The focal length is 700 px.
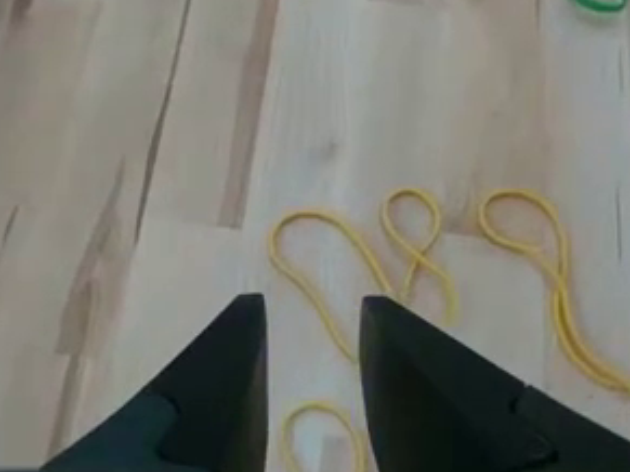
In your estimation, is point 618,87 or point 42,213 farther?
point 618,87

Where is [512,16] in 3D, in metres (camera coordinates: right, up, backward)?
(0.099, 0.112, -0.360)

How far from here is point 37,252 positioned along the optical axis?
11.37 inches

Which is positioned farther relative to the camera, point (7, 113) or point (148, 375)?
point (7, 113)

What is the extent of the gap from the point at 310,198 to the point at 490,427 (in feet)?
0.810

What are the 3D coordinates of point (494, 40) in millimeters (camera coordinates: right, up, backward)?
(89, 98, -354)

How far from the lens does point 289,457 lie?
0.889 feet

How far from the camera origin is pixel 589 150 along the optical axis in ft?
1.103

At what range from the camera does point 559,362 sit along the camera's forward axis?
0.976 feet

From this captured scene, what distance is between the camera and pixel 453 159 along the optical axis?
327mm

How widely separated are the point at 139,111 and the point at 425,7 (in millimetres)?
154

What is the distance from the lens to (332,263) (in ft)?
0.991

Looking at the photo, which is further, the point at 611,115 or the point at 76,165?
the point at 611,115

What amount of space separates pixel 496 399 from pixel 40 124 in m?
0.285

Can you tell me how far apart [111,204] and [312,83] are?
0.111 meters

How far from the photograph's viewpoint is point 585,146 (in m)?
0.336

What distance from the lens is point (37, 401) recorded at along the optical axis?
0.880ft
